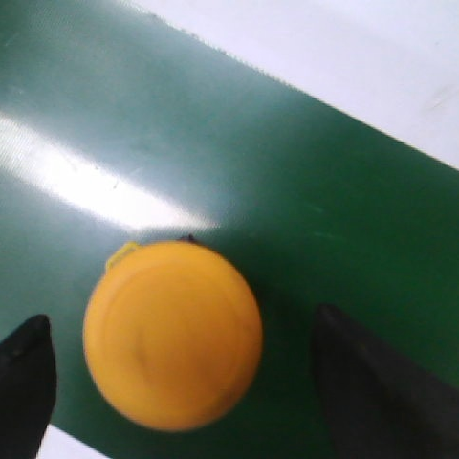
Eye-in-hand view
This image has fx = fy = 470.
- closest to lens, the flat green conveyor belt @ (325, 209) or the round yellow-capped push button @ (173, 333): The round yellow-capped push button
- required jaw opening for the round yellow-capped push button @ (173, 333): 0.043 m
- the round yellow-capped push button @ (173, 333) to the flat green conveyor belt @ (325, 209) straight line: 0.090 m
